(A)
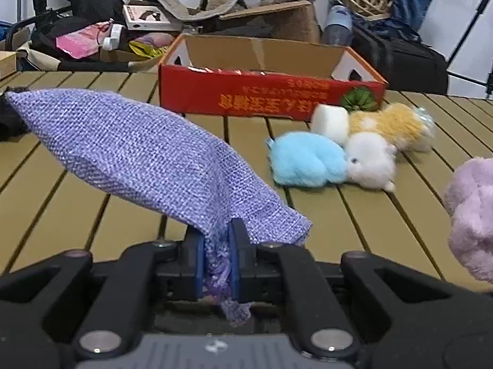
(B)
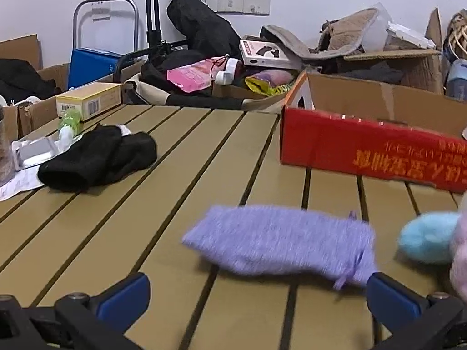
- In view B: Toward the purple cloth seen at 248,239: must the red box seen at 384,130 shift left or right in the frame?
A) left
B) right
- A)
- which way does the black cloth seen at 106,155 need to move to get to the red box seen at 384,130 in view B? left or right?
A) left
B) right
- B)
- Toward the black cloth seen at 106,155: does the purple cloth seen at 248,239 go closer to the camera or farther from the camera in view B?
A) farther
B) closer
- A)
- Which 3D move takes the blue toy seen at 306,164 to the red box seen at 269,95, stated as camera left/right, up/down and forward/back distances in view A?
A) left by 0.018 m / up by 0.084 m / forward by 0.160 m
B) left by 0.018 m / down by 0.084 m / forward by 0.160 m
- A)
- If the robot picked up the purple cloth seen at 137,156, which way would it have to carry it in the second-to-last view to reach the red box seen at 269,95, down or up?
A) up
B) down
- A)
